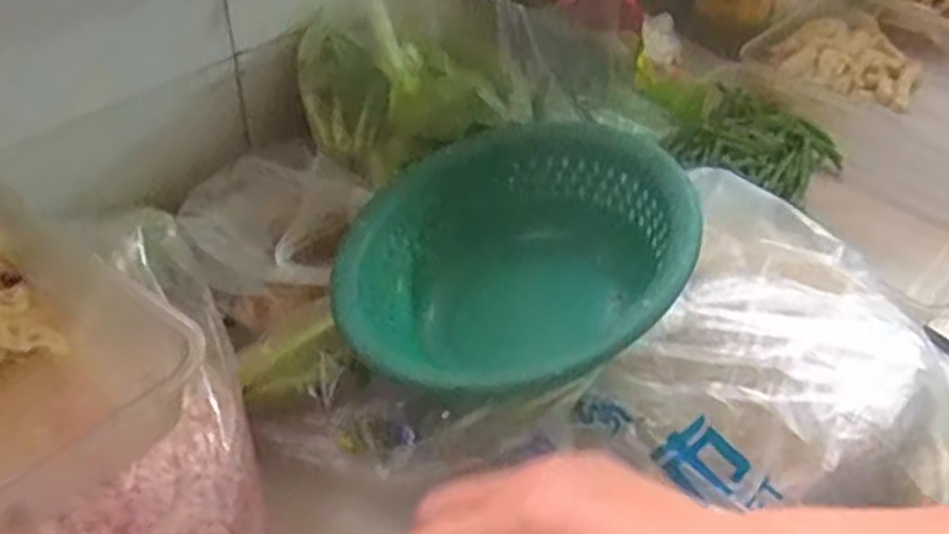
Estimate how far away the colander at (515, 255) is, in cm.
61.0
